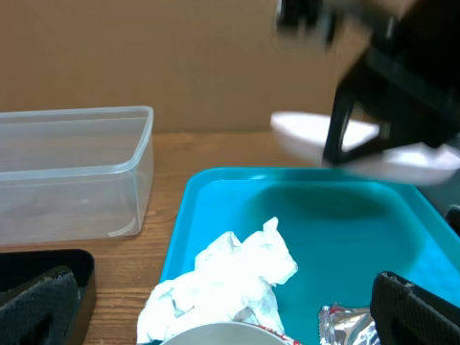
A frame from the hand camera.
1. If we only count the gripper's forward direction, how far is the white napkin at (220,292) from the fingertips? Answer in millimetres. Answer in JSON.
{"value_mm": 102}
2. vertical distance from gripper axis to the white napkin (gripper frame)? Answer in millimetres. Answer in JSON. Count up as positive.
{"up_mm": -114}
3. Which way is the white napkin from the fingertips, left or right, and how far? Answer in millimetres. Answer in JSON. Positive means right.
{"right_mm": -3}
